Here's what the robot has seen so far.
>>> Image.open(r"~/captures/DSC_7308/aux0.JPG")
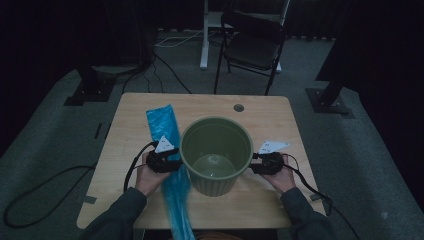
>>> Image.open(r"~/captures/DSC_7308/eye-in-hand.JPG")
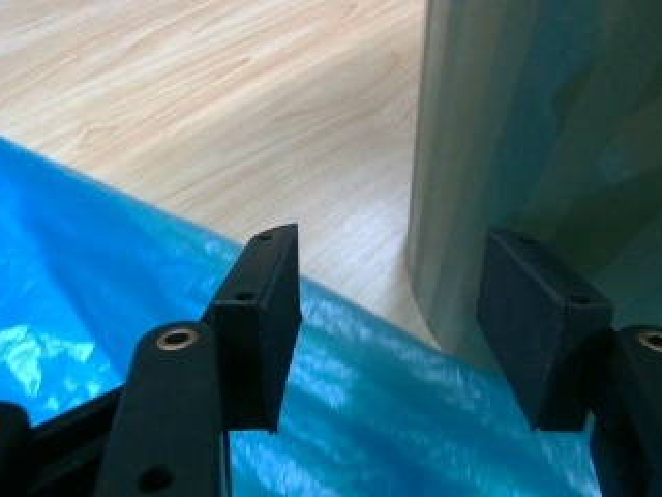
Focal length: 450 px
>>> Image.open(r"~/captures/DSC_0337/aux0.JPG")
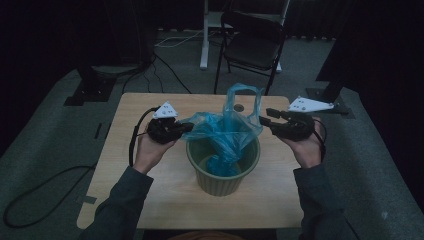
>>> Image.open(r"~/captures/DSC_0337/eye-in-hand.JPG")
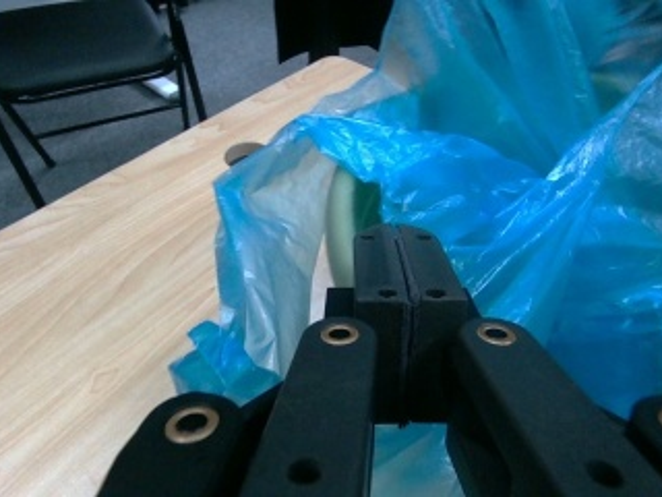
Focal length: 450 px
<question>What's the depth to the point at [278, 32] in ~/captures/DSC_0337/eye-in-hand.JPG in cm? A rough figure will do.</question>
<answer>The point at [278, 32] in ~/captures/DSC_0337/eye-in-hand.JPG is at a depth of 147 centimeters.</answer>
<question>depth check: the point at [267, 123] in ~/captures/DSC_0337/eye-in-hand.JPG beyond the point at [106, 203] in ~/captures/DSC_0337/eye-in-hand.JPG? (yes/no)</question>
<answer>Yes</answer>
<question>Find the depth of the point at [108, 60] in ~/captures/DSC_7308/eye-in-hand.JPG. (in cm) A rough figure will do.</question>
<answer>The camera's distance to the point at [108, 60] in ~/captures/DSC_7308/eye-in-hand.JPG comes out to 28 centimeters.</answer>
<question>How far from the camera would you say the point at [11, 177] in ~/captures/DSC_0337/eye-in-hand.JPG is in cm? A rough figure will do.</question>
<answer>The camera sees the point at [11, 177] in ~/captures/DSC_0337/eye-in-hand.JPG at a depth of 137 centimeters.</answer>
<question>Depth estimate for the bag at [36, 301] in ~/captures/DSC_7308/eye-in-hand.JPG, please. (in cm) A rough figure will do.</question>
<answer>The z-distance from the camera to the bag at [36, 301] in ~/captures/DSC_7308/eye-in-hand.JPG is 19 centimeters.</answer>
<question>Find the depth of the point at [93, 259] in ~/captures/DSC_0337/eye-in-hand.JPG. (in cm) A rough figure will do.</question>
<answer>Along the camera's viewing axis, the point at [93, 259] in ~/captures/DSC_0337/eye-in-hand.JPG is 39 centimeters out.</answer>
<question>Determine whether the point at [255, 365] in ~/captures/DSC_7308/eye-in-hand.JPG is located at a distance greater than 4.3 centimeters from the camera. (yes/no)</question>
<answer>Yes</answer>
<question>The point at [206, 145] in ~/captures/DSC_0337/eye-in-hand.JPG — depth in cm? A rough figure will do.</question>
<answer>The distance from the camera to the point at [206, 145] in ~/captures/DSC_0337/eye-in-hand.JPG is 50 centimeters.</answer>
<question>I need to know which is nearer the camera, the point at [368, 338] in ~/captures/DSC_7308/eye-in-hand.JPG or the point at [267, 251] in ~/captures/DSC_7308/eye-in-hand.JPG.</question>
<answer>Measured from the camera, the closer of the point at [368, 338] in ~/captures/DSC_7308/eye-in-hand.JPG and the point at [267, 251] in ~/captures/DSC_7308/eye-in-hand.JPG is the point at [267, 251] in ~/captures/DSC_7308/eye-in-hand.JPG.</answer>
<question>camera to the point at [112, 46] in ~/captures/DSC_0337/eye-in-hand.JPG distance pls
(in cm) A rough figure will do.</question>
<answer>The photo places the point at [112, 46] in ~/captures/DSC_0337/eye-in-hand.JPG at a depth of 100 centimeters.</answer>
